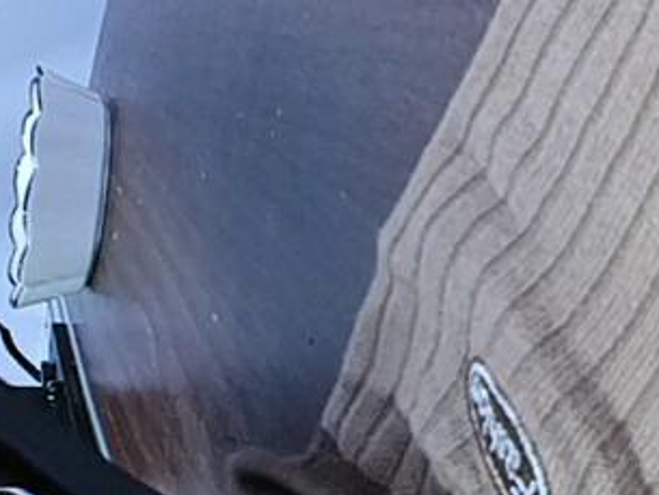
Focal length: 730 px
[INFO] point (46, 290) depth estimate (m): 0.396
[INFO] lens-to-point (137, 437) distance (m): 0.289
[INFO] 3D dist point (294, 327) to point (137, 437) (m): 0.163
